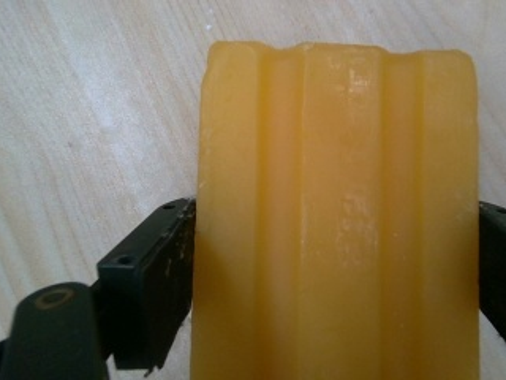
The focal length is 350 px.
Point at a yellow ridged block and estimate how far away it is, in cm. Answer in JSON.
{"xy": [336, 273], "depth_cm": 7.7}
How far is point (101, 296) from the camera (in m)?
0.064
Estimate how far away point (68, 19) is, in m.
0.115
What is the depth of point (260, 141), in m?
0.080
